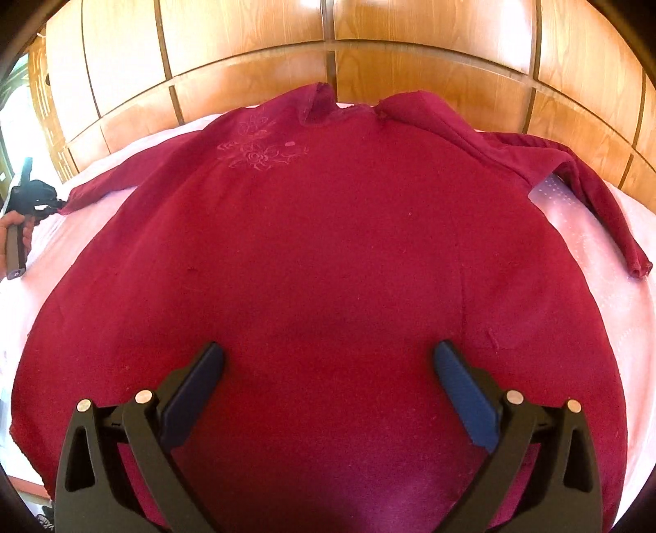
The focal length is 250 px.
What is the depth value of point (324, 187), in centimetres? Round it.
Answer:
roughly 16cm
What is the depth value of point (252, 95), in centimetres? Round it.
Answer:
roughly 41cm
What is the depth value of point (286, 164), in centimetres? Round it.
Answer:
roughly 18cm
What is the depth value of point (201, 447), in centimetres? Round it.
Answer:
roughly 8cm
What is the depth value of point (307, 458), in centimetres? Round it.
Answer:
roughly 8cm
